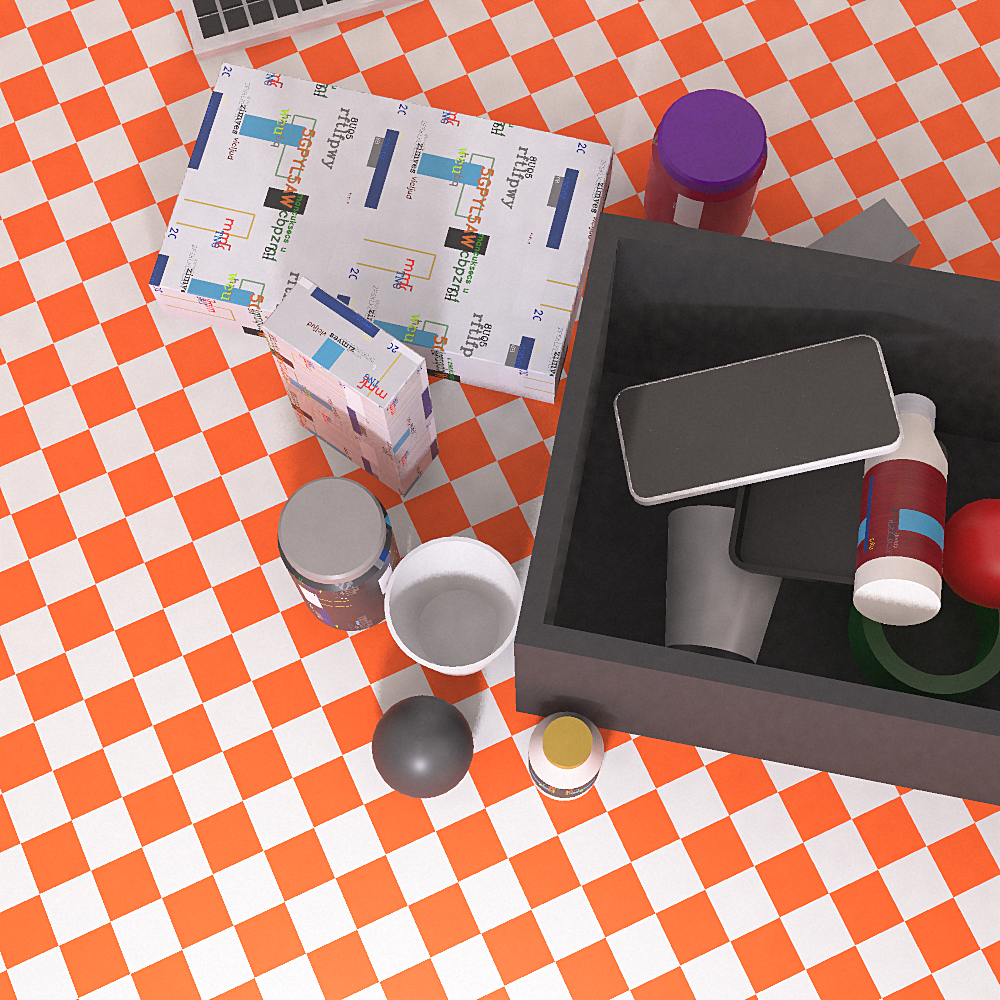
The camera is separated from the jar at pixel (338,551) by 101.7 cm.
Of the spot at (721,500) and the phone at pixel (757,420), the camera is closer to the phone at pixel (757,420).
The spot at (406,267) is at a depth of 116.1 cm.
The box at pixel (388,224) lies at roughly 117.1 cm from the camera.
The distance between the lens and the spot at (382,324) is 114.9 cm.
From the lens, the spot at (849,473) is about 104.8 cm away.
